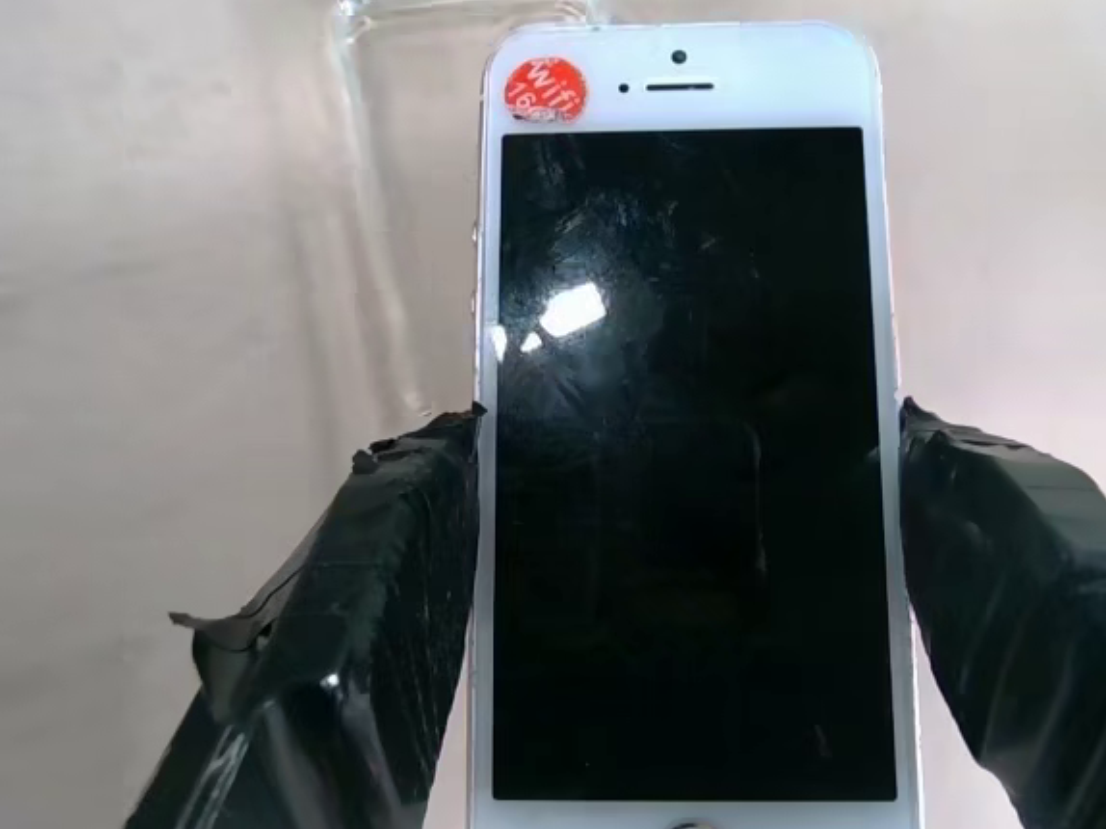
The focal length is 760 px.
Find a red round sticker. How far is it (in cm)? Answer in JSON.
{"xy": [546, 87], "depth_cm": 10.4}
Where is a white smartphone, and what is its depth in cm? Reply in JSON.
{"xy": [690, 654], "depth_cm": 9.1}
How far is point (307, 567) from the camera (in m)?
0.063
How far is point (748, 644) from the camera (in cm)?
9.1
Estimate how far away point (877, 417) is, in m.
0.095
